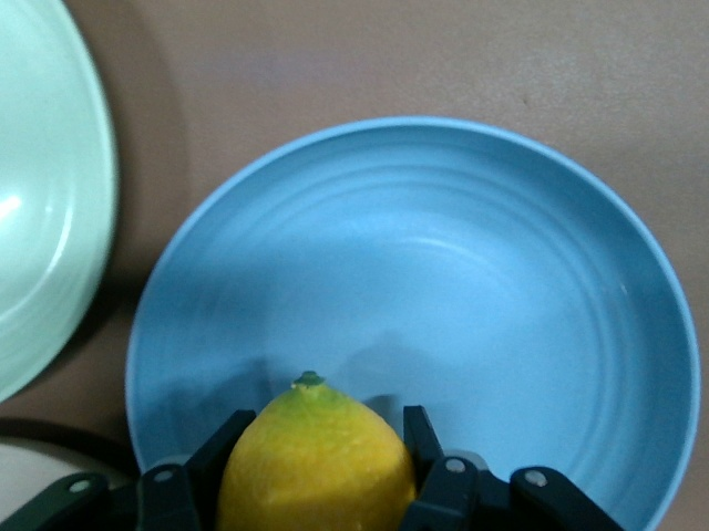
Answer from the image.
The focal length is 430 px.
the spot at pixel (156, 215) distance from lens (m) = 0.17
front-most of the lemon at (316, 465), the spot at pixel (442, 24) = lemon at (316, 465)
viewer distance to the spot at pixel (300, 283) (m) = 0.17
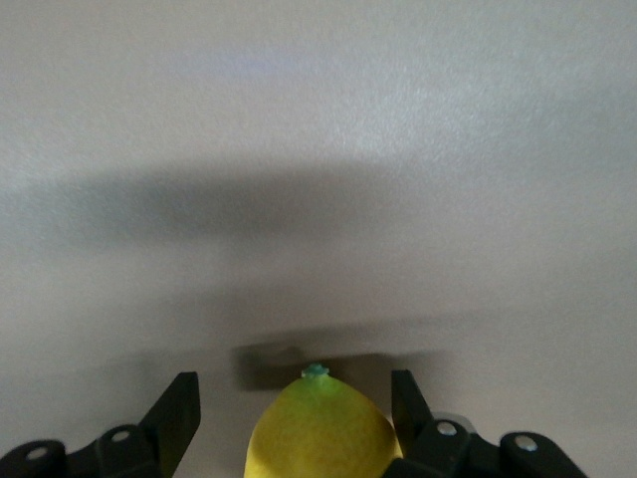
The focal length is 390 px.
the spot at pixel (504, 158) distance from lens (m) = 0.14
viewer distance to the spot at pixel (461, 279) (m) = 0.15
